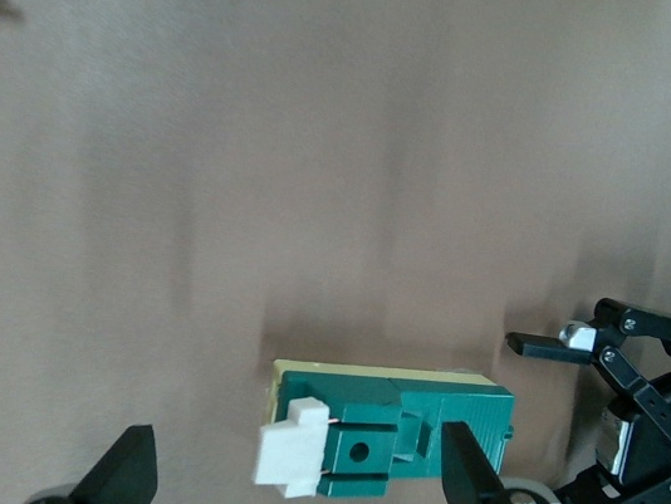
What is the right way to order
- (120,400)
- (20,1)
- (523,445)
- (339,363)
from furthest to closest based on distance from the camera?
(523,445) > (339,363) > (120,400) > (20,1)

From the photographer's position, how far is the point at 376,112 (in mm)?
228

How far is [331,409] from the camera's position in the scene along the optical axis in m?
0.190

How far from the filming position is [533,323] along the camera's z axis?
273 millimetres

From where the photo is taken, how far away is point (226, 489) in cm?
22.4

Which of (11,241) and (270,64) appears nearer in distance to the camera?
(11,241)

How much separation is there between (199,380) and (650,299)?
271 millimetres

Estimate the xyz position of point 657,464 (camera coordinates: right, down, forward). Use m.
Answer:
(0.145, 0.096, 0.218)

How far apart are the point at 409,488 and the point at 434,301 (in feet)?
0.332

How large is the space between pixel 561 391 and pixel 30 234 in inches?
11.20

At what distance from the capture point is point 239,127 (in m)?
0.209

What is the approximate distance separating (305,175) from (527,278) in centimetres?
13.7

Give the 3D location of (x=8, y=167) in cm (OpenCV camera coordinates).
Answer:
(-12.5, -3.2, 18.3)

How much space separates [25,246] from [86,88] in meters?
0.066

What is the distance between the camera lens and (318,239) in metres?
0.226

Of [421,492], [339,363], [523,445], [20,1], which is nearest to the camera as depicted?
[20,1]

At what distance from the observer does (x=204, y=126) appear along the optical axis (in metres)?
0.204

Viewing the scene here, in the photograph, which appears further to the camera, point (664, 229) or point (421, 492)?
point (664, 229)

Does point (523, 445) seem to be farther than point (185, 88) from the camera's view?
Yes

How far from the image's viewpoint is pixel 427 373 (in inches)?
9.58

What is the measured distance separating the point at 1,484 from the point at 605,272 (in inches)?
12.55

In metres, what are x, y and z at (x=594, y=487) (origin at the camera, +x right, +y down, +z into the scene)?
(0.127, 0.115, 0.237)

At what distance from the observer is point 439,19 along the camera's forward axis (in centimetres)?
23.3
